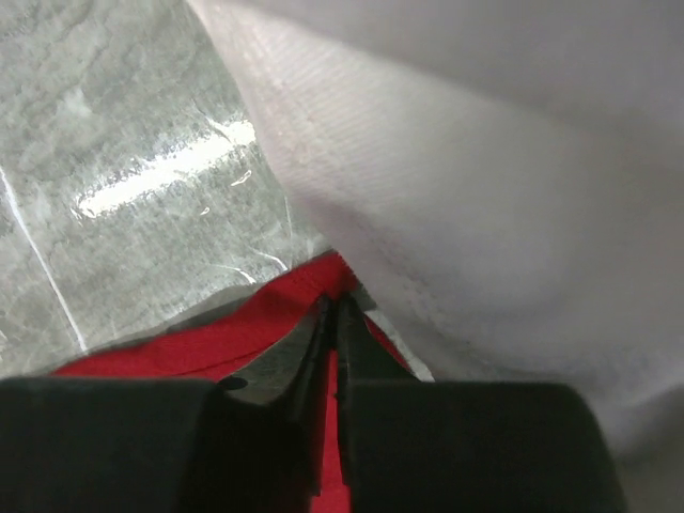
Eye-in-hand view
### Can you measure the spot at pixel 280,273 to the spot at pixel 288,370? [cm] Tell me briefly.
About 6.8 centimeters apart.

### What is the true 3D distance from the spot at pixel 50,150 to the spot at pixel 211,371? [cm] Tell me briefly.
About 9.3 centimeters, straight-line.

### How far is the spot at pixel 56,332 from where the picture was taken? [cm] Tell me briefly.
Approximately 16.3 centimeters.

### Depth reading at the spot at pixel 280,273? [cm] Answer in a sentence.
The depth is 14.9 centimeters.

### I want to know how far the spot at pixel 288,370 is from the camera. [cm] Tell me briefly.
Roughly 8.4 centimeters from the viewpoint.

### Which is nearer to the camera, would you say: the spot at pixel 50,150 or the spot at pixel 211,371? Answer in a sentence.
The spot at pixel 50,150 is in front.

